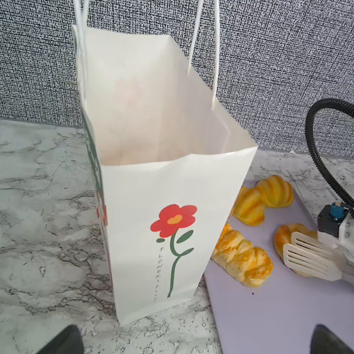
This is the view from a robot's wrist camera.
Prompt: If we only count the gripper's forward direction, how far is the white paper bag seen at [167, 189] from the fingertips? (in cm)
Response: 8 cm ahead.

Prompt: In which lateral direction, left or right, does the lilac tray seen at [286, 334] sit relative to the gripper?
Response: Looks like right.

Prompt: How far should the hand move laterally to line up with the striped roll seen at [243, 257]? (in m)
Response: Probably 0.08 m to the right.

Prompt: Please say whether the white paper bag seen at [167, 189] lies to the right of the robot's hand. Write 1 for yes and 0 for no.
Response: 0

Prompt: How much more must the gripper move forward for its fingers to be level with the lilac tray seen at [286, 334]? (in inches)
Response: Approximately 7 in.

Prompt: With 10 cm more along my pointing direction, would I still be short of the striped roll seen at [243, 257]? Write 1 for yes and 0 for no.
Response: 1

